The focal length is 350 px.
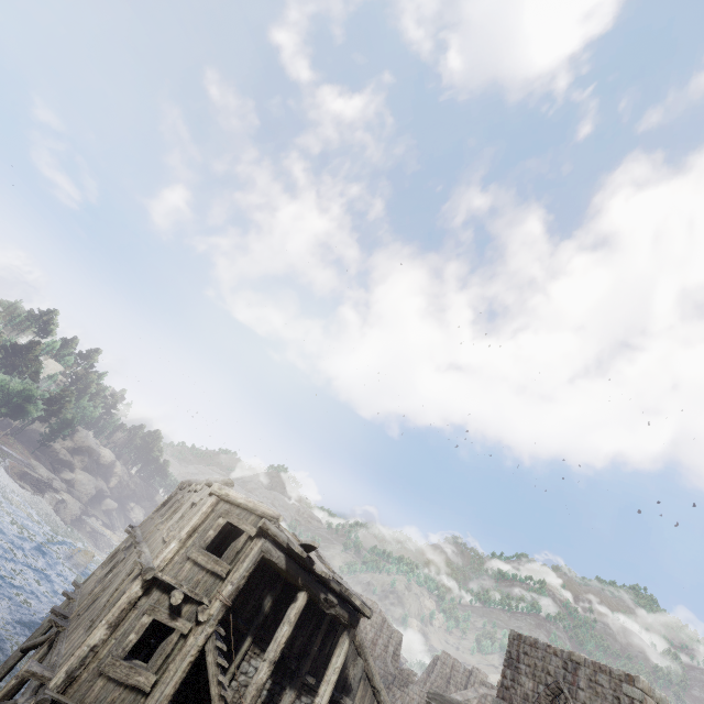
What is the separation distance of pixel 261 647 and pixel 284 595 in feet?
5.32

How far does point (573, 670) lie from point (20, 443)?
97.3m

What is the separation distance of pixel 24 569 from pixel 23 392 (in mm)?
44333

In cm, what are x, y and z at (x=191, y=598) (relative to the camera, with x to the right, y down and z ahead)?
(-460, 709, 1011)

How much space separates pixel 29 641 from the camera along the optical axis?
13797 mm

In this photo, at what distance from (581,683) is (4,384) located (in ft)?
266

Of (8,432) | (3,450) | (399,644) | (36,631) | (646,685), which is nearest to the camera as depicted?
(646,685)

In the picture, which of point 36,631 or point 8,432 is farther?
point 8,432

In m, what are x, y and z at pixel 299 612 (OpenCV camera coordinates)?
(-1.68, 8.35, 11.30)

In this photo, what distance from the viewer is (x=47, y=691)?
314 inches

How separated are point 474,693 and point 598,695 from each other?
26908 millimetres

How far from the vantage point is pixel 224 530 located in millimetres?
14797

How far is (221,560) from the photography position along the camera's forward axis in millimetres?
10828

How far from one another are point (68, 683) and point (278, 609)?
21.0ft

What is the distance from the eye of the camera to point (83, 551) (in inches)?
1558

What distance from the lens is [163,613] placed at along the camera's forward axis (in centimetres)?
960

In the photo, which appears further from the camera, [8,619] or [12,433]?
[12,433]

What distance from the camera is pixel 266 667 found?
10.4m

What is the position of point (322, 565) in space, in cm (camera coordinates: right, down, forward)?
(-97, 712, 1171)

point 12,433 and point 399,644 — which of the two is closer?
point 399,644

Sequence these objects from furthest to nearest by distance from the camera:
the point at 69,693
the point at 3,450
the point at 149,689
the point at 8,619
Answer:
the point at 3,450
the point at 8,619
the point at 149,689
the point at 69,693

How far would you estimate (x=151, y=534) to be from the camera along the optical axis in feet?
44.7

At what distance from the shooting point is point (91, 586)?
13312mm
